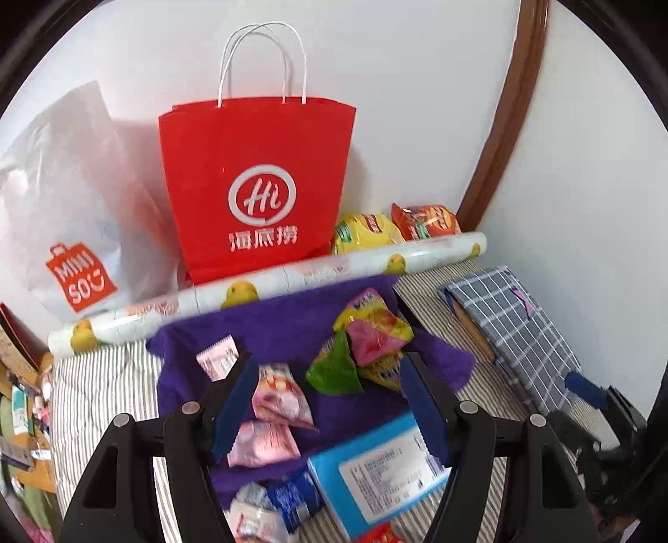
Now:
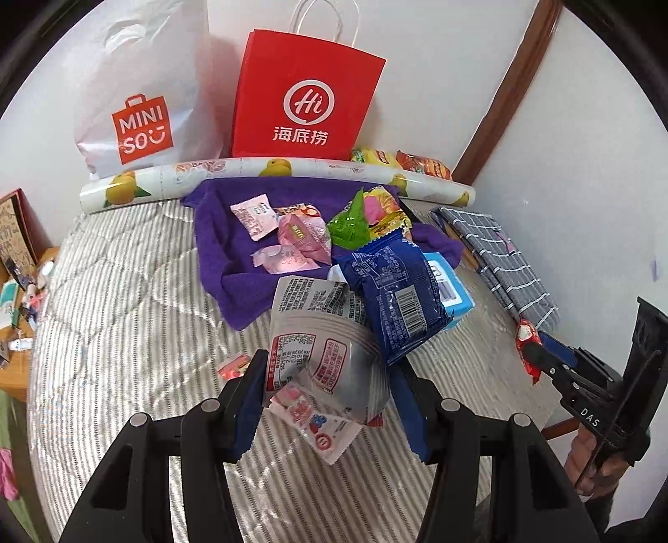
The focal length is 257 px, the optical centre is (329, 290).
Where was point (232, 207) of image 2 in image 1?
[198, 357]
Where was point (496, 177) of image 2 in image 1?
[507, 211]
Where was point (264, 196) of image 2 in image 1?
[230, 339]
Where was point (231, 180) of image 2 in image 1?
[189, 322]
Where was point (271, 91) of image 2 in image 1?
[208, 195]
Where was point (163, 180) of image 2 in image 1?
[120, 330]
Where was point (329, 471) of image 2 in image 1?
out of view
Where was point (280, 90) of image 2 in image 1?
[220, 191]
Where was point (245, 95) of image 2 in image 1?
[178, 209]
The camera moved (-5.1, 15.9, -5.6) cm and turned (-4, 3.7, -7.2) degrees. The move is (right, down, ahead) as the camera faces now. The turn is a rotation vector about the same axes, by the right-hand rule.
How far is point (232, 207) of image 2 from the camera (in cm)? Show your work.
Same point in image 1: (198, 357)
Lens distortion: too large to triangulate
Estimated depth ≈ 32.9 cm
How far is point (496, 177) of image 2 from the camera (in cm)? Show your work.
Same point in image 1: (507, 211)
Lens distortion: too large to triangulate
Estimated depth ≈ 61.3 cm
